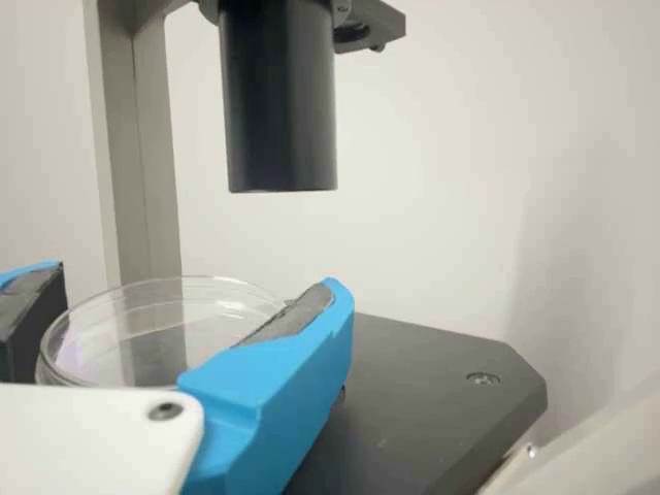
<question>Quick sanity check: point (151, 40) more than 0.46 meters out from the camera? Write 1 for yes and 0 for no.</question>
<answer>0</answer>
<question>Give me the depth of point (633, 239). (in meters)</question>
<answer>approx. 0.27 meters</answer>
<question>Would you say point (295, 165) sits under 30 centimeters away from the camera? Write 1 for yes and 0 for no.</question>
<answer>1</answer>
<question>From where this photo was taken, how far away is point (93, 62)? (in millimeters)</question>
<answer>approx. 250 millimeters</answer>
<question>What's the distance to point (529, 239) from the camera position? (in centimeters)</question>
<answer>approx. 32 centimeters</answer>
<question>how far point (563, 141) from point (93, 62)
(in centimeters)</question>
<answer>approx. 29 centimeters</answer>
